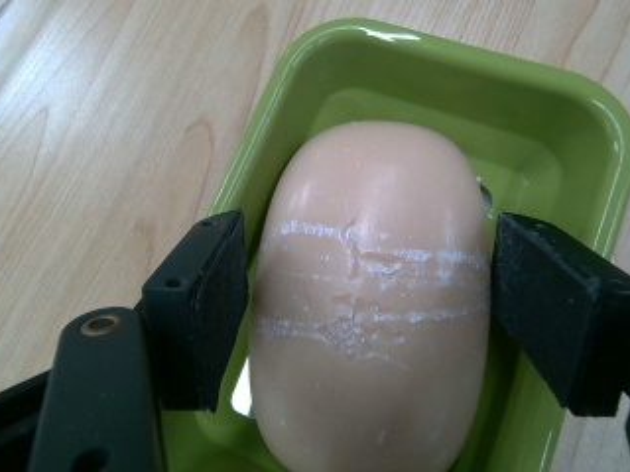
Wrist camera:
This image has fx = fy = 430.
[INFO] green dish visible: Yes
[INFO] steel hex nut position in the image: Not in the image
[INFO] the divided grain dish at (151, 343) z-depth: No divided grain dish in this image
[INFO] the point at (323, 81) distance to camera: 12.9 centimetres
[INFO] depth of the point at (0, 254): 16.1 centimetres
